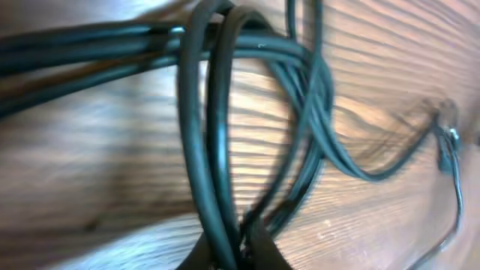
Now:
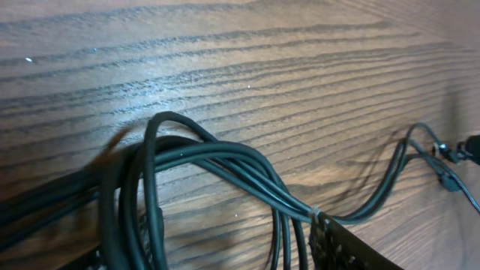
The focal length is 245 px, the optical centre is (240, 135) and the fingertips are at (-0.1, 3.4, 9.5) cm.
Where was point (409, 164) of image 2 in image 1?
[426, 139]
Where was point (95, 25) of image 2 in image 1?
out of view
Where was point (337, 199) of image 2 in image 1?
[373, 144]
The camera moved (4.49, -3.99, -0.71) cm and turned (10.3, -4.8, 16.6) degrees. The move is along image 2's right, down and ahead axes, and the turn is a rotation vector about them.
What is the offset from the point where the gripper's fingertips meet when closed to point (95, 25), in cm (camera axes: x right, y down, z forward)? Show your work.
Same point in image 1: out of view, so can't triangulate
Depth ≈ 9.7 cm
Right of the camera = (x - centre x) · depth / focal length = (95 - 240) · 9.7 / 245 = -5.7 cm
Down from the camera = (y - centre y) · depth / focal length = (25 - 135) · 9.7 / 245 = -4.4 cm
Offset = (right, down, depth) - fingertips = (-5.7, -4.4, 9.7) - (-0.1, 3.4, 9.5) = (-5.6, -7.8, 0.2) cm
Would the fingertips close on that exact spot? no
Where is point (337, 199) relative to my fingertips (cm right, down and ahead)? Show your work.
Same point in image 1: (373, 144)
Lens distortion: small
Corrected for the turn = (373, 144) rotated by (-10.3, 4.8, -16.6) degrees = (405, 146)
Shift in x = 405 - 337 = 68 px
Pixels from centre = 405 - 240 = 165 px
Depth = (focal length · move right - pixels from centre · move ahead) / shift = (245 · 4.49 - 165 · (-0.71)) / 68 = (1100.05 - (-117.15)) / 68 = 1217.2 / 68 = 17.9 cm
Right of the camera = (x - centre x) · depth / focal length = (337 - 240) · 17.9 / 245 = 7.1 cm
Down from the camera = (y - centre y) · depth / focal length = (199 - 135) · 17.9 / 245 = 4.7 cm
Offset = (right, down, depth) - fingertips = (7.1, 4.7, 17.9) - (-0.1, 3.4, 9.5) = (7.2, 1.3, 8.4) cm
Would the fingertips close on that exact spot? no
